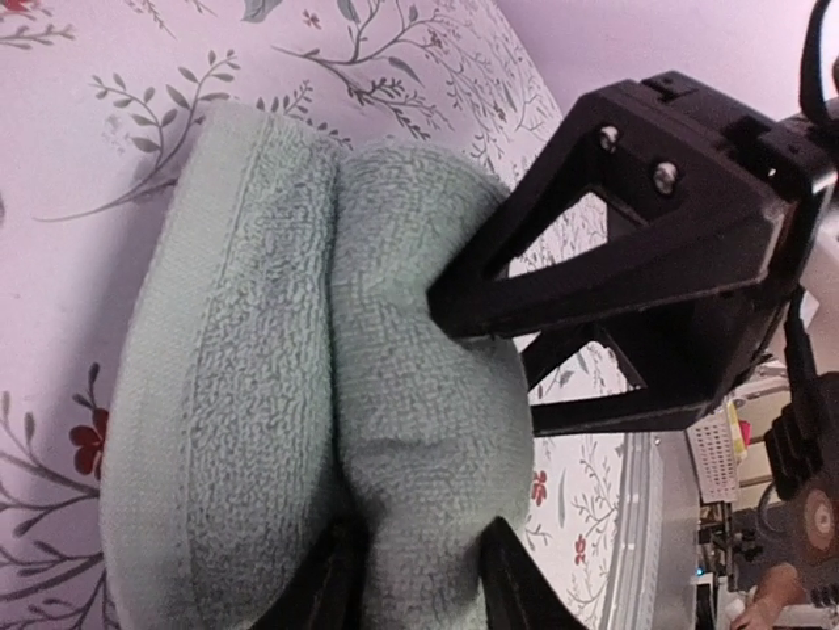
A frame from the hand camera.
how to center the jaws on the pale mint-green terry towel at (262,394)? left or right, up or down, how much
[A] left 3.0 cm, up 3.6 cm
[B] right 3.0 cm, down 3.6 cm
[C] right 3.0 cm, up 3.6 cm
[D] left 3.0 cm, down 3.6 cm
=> [A] left 3.0 cm, up 3.6 cm
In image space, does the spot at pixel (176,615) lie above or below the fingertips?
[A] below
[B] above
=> [A] below
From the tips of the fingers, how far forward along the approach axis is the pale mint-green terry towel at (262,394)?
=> 0.5 cm
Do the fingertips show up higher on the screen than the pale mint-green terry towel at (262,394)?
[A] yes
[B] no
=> [B] no
